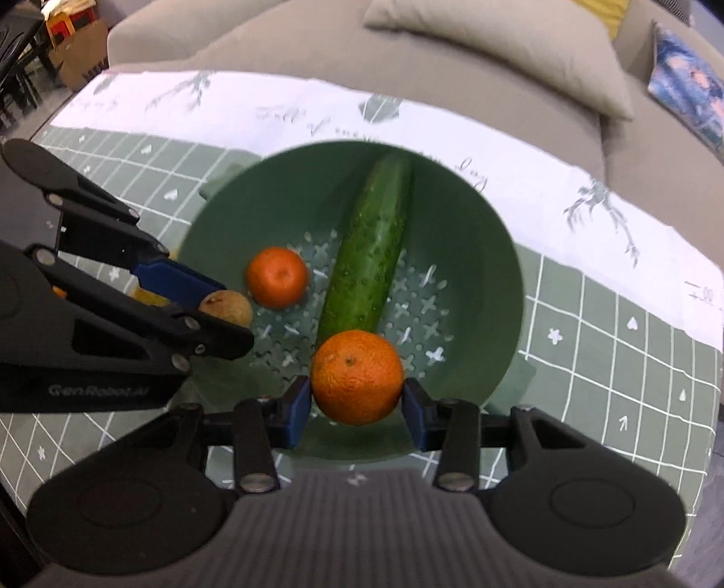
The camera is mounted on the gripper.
Looking through the camera, point 540,82 is about thirty-nine centimetres away.
Looking through the camera, point 406,40 is about forty-one centimetres away.
Looking through the camera, point 288,132 is about thirty-three centimetres away.
Looking through the camera, point 462,102 is about thirty-six centimetres away.
Looking through the camera, point 494,131 is about thirty-four centimetres away.
Looking through the camera, point 290,339 is about twenty-five centimetres away.
A string stretched from point 540,82 to point 288,132 would measure forty centimetres.
